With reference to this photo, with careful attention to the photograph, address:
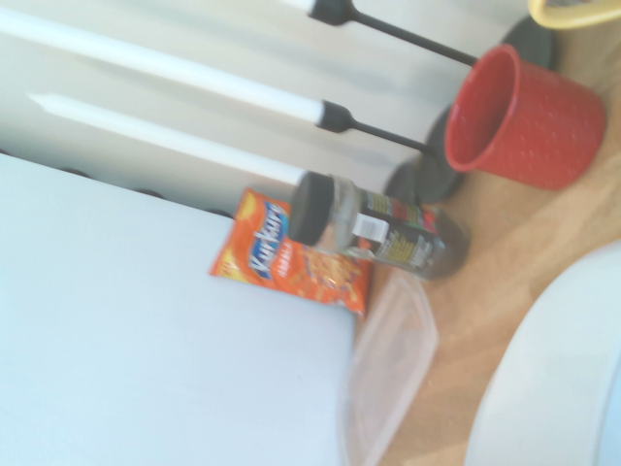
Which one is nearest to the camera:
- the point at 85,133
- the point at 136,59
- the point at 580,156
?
the point at 580,156

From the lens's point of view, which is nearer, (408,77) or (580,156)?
(580,156)

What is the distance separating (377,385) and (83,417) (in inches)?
12.07

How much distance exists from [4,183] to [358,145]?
1.447 ft

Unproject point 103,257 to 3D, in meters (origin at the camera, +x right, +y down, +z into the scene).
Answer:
(-0.254, 0.036, 0.719)

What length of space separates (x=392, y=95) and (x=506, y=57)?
26.4cm

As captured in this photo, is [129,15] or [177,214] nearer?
[129,15]

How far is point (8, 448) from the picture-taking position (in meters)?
0.58

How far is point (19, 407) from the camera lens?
23.64 inches

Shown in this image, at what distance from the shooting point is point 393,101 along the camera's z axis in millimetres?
675

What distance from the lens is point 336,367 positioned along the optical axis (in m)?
0.73

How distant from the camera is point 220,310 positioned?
0.73 m

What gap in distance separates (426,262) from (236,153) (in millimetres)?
283

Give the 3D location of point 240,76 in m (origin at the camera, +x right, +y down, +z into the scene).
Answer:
(-0.082, -0.172, 0.667)

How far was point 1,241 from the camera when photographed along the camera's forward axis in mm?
693

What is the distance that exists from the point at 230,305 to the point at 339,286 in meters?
0.14

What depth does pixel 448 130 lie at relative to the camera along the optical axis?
0.46 metres

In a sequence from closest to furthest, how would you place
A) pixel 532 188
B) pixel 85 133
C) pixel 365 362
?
1. pixel 532 188
2. pixel 365 362
3. pixel 85 133

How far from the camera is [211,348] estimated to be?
0.69m

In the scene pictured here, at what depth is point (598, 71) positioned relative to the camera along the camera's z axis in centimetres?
42.9

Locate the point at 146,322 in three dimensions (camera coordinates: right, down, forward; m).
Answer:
(-0.194, 0.110, 0.689)

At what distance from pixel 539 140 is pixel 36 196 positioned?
0.60 m
